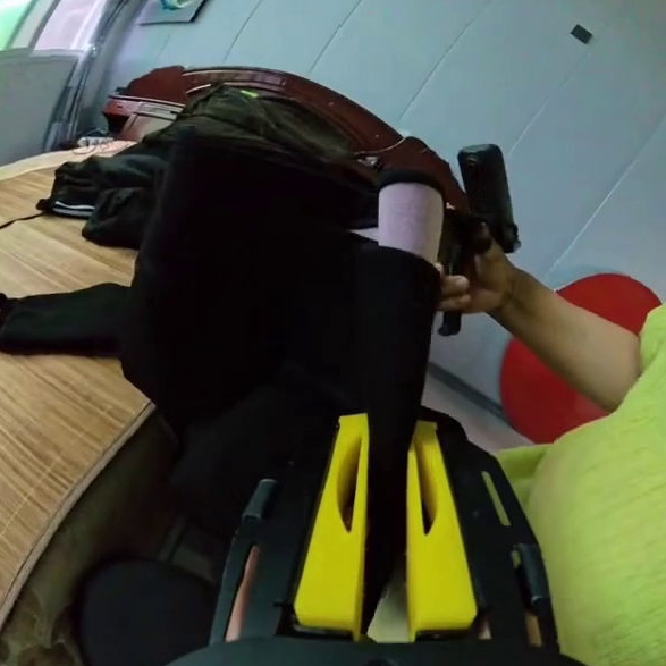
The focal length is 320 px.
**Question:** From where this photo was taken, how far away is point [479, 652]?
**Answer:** About 32 mm.

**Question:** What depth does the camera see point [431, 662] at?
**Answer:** About 32 mm.

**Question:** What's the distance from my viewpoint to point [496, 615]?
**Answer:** About 42 mm.

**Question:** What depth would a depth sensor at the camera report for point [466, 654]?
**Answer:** About 32 mm.

